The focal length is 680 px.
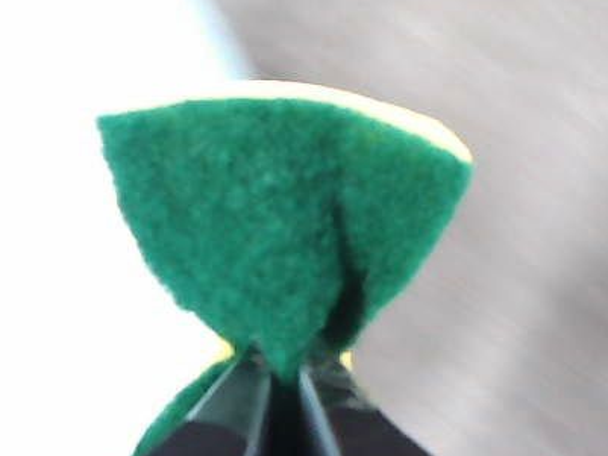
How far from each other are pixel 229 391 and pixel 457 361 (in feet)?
0.693

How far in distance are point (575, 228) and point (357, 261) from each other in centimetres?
22.3

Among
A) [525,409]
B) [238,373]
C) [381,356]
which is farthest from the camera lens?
[381,356]

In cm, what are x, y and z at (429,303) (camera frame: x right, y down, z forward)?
(5.7, 3.5, 31.2)

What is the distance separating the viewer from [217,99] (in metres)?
0.120

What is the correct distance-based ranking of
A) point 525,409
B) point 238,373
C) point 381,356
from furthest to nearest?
point 381,356 → point 525,409 → point 238,373

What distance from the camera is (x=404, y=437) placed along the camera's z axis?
9.4 centimetres

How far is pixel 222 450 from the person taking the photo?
88 mm

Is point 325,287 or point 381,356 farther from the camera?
point 381,356

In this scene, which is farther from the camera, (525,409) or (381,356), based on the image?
(381,356)

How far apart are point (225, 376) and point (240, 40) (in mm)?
323

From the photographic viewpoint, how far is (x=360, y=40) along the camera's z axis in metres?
0.390

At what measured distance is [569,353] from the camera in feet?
0.962

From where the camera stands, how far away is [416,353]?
305 millimetres

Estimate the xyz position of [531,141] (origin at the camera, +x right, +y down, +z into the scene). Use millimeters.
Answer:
(112, -43, 340)

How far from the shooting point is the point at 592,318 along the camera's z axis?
298 millimetres

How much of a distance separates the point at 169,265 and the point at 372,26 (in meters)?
0.302

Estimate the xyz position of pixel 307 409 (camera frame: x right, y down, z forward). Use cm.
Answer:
(0.0, 2.8, 10.4)

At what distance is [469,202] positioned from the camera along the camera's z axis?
330 millimetres

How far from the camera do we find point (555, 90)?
35.1 cm

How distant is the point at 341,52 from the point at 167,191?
0.287 m

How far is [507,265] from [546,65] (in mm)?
115
